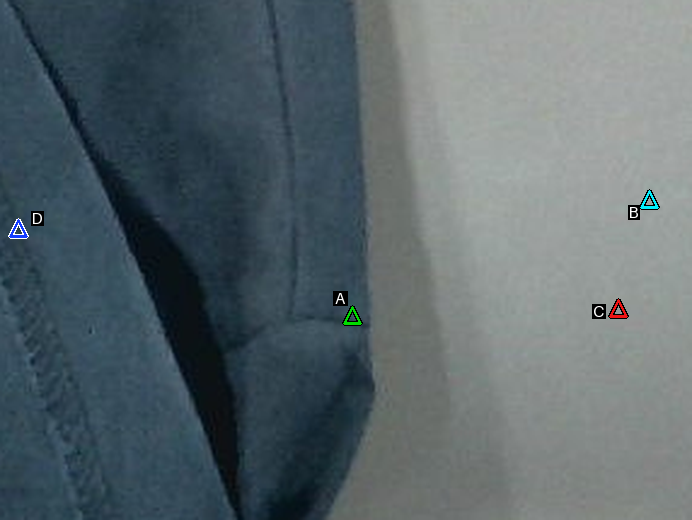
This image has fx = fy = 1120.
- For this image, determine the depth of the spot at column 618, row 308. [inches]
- 8 inches
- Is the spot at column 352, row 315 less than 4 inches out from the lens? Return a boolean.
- false
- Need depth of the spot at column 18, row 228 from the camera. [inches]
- 7 inches
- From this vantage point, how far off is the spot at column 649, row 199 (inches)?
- 8 inches
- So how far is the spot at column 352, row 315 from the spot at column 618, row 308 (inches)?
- 2 inches
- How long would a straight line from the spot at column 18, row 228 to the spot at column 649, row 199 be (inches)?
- 4 inches
